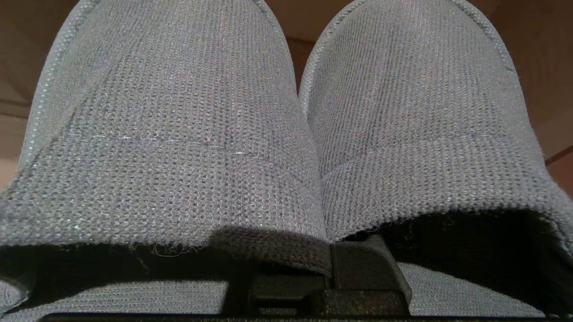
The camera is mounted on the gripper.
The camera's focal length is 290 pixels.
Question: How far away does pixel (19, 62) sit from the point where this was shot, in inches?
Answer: 25.1 in.

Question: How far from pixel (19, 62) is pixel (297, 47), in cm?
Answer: 71.4 cm.

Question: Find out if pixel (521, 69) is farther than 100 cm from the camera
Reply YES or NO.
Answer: NO.

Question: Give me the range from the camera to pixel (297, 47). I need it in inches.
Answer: 37.0 in.

